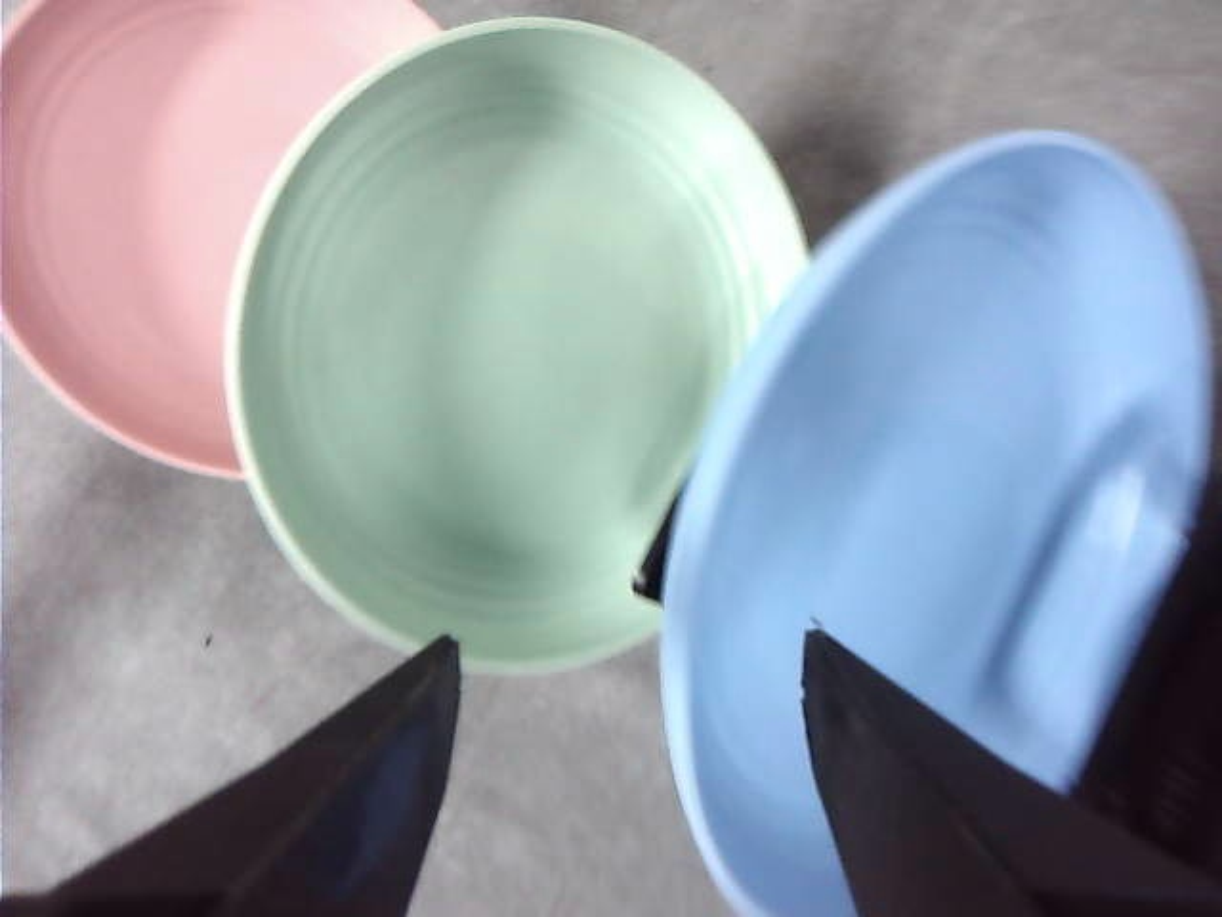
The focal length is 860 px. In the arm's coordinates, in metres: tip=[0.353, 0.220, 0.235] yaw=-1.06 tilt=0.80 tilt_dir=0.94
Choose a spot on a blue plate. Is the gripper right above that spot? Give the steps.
Blue plate: at (951, 463)
Spot straight below the gripper: (778, 704)
Offset right in the picture ≈ 0.044 m
Offset up in the picture ≈ 0.065 m
Picture right, in the arm's axes = (cos(yaw), sin(yaw)) = (cos(-1.06), sin(-1.06)) = (0.489, -0.872)
Picture up, in the arm's axes = (-sin(yaw), cos(yaw)) = (0.872, 0.489)
Move = offset right · picture right + offset up · picture up = 0.044 · (0.489, -0.872) + 0.065 · (0.872, 0.489) = (0.078, -0.007) m
New position = tip + move = (0.353, 0.220) + (0.078, -0.007) = (0.431, 0.213) m
Distance to move = √(0.078² + (-0.007)²) = 0.078 m
Lined up (within 0.02 m)? 0.078 ≥ 0.02, so no
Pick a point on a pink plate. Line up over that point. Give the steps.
Pink plate: at (155, 113)
Spot straight below the gripper: (778, 704)
Offset right in the picture ≈ -0.222 m
Offset up in the picture ≈ 0.216 m
Picture right, in the arm's axes = (cos(yaw), sin(yaw)) = (cos(-1.06), sin(-1.06)) = (0.489, -0.872)
Picture up, in the arm's axes = (-sin(yaw), cos(yaw)) = (0.872, 0.489)
Move = offset right · picture right + offset up · picture up = -0.222 · (0.489, -0.872) + 0.216 · (0.872, 0.489) = (0.080, 0.299) m
New position = tip + move = (0.353, 0.220) + (0.080, 0.299) = (0.433, 0.519) m
Distance to move = √(0.080² + 0.299²) = 0.310 m
Lined up before moving (within 0.02 m)? 0.310 ≥ 0.02, so no
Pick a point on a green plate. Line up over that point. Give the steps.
Green plate: at (520, 253)
Spot straight below the gripper: (778, 704)
Offset right in the picture ≈ -0.078 m
Offset up in the picture ≈ 0.141 m
Picture right, in the arm's axes = (cos(yaw), sin(yaw)) = (cos(-1.06), sin(-1.06)) = (0.489, -0.872)
Picture up, in the arm's axes = (-sin(yaw), cos(yaw)) = (0.872, 0.489)
Move = offset right · picture right + offset up · picture up = -0.078 · (0.489, -0.872) + 0.141 · (0.872, 0.489) = (0.085, 0.137) m
New position = tip + move = (0.353, 0.220) + (0.085, 0.137) = (0.438, 0.357) m
Distance to move = √(0.085² + 0.137²) = 0.161 m
Lined up before moving (within 0.02 m)? 0.161 ≥ 0.02, so no
